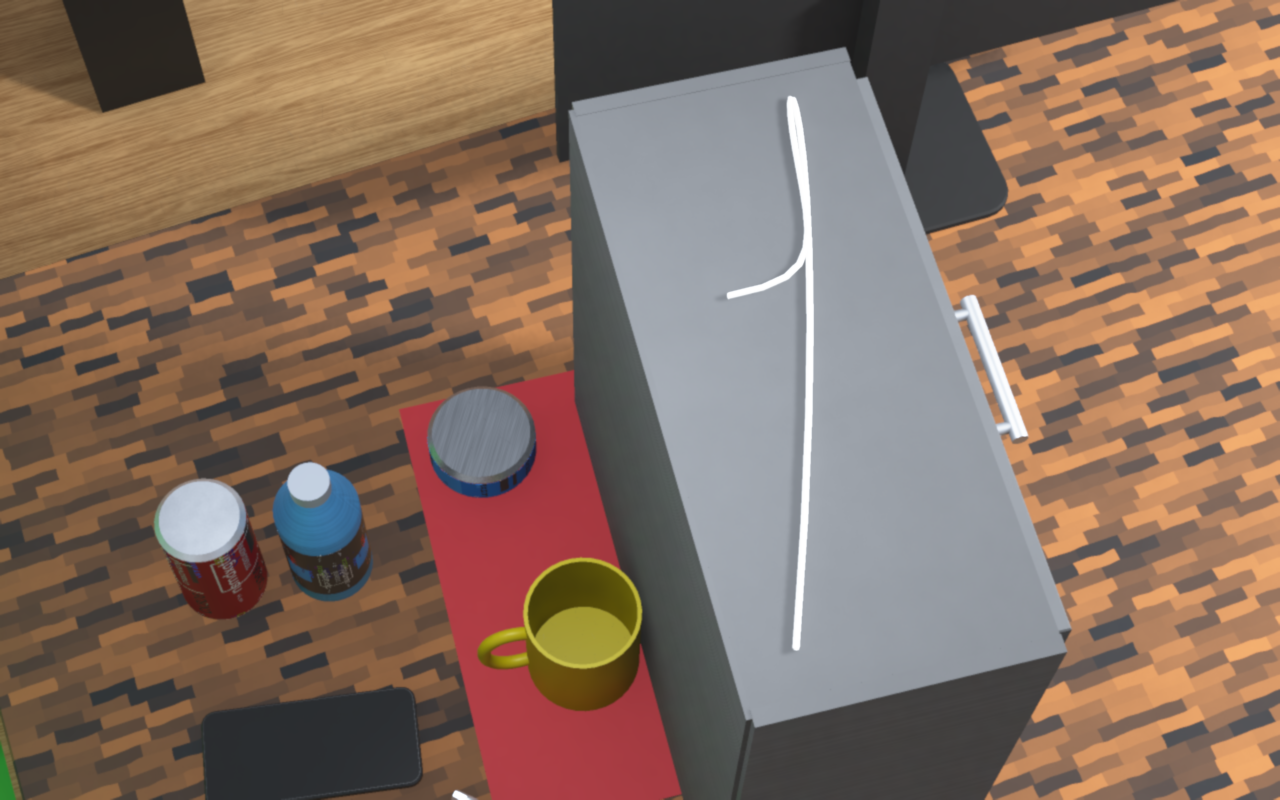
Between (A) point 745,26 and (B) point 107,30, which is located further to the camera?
(B) point 107,30

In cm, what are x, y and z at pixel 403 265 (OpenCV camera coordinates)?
(-19.7, -11.2, 178.3)

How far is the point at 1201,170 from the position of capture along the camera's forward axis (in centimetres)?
184.0

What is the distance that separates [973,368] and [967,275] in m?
0.501

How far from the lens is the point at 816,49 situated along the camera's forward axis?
1.655 metres

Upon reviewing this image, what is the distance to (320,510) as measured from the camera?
5.042ft

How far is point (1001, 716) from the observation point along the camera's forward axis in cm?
128.6

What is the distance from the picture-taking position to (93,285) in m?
1.769

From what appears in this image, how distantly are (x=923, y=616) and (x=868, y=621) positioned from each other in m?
0.032

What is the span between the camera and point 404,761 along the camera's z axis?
1580mm

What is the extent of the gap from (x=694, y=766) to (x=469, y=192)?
1.912 feet

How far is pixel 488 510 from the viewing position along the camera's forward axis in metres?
1.682

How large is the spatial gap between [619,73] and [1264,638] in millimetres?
656

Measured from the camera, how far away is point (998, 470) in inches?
49.36

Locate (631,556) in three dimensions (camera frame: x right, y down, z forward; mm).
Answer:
(-6, 115, 1565)

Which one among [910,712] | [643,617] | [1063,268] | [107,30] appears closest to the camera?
[910,712]

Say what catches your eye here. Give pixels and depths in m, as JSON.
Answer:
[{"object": "phone", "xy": [313, 747], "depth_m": 1.584}, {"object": "bottle", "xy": [323, 533], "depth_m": 1.547}]
